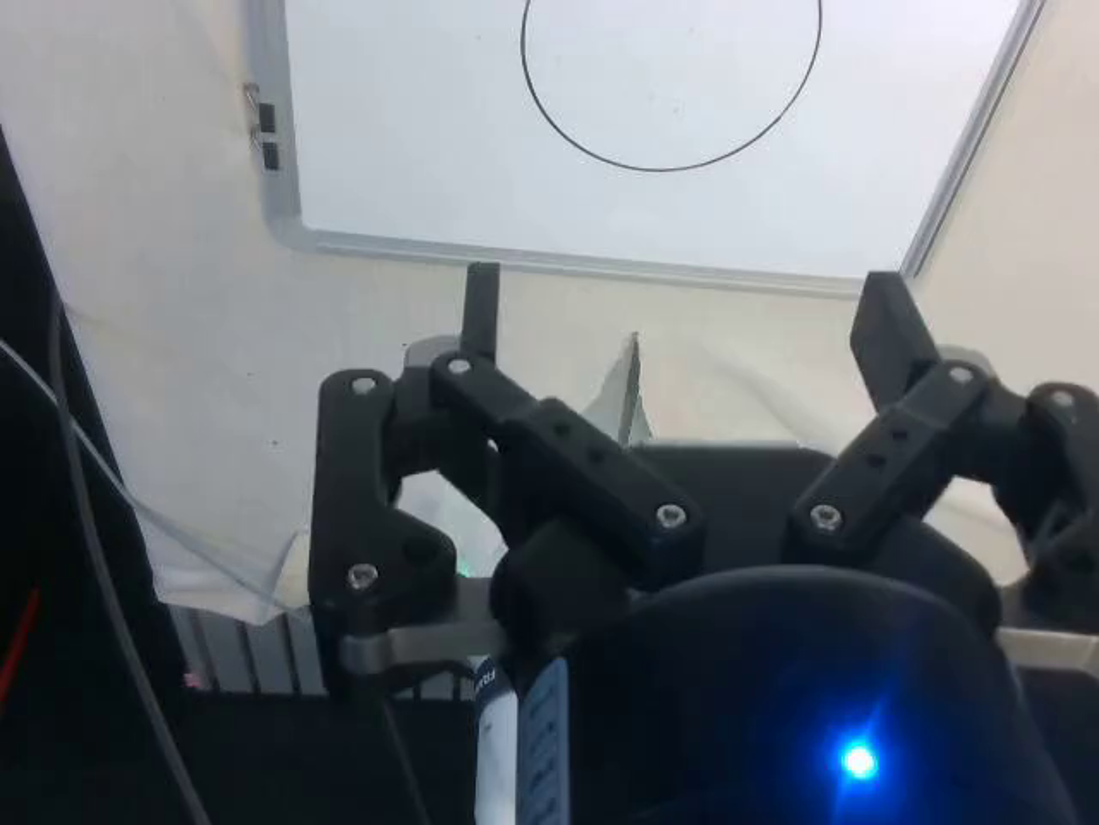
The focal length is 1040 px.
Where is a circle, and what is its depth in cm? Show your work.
Location: (670, 78)
Endpoints: (531, 84), (799, 84)
Size in the image = 799 − 531 = 268 px
Real size ≈ 14.0 cm
Depth = focal length × real size / size in the image = 1040 × 14.0 / 268 = 54.3 cm
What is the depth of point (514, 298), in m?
0.665
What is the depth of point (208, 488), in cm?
81.6
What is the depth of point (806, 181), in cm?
59.5
